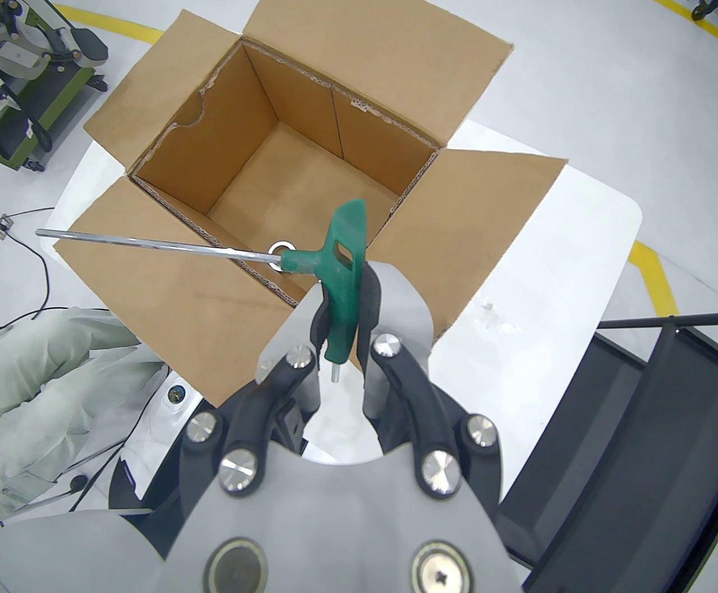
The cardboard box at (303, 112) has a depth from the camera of 39.6 cm.
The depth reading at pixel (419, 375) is 7.8 cm.
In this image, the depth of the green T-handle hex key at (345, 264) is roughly 12.1 cm.
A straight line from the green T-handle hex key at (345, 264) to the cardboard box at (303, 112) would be 38.1 cm long.
